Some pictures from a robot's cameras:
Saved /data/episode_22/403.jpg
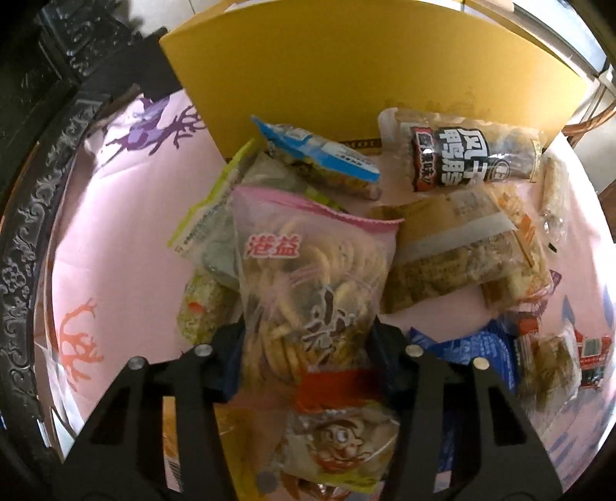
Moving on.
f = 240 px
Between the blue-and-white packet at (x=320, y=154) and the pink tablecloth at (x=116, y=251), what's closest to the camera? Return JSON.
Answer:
{"result": "blue-and-white packet"}
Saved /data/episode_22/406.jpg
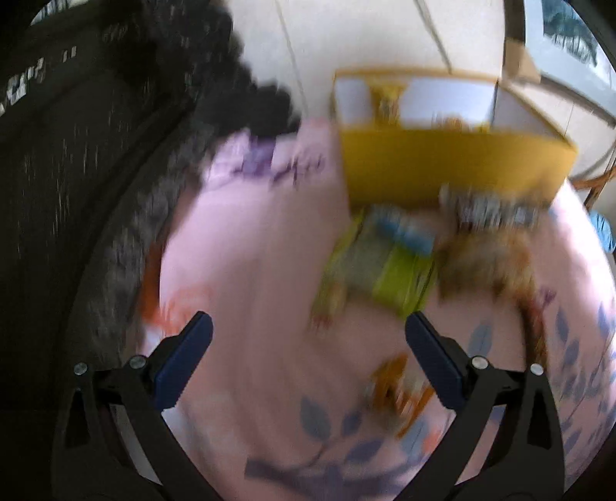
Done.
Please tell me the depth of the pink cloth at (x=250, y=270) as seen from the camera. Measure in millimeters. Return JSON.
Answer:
{"result_mm": 275}
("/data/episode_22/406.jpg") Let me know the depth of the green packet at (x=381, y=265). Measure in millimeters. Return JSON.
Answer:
{"result_mm": 216}
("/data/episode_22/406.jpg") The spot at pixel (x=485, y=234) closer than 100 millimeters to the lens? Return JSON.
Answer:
{"result": false}
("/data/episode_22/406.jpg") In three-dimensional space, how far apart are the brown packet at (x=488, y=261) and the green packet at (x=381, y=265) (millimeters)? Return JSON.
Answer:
{"result_mm": 108}
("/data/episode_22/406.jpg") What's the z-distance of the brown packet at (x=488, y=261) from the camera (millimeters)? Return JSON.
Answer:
{"result_mm": 174}
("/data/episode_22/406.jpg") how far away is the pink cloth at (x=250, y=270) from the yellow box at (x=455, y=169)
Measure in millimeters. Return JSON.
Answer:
{"result_mm": 256}
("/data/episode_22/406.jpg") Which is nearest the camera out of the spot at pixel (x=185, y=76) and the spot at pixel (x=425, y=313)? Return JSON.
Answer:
{"result": "spot at pixel (x=425, y=313)"}
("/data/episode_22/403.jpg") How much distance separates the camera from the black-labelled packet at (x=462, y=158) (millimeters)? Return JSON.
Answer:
{"result_mm": 122}
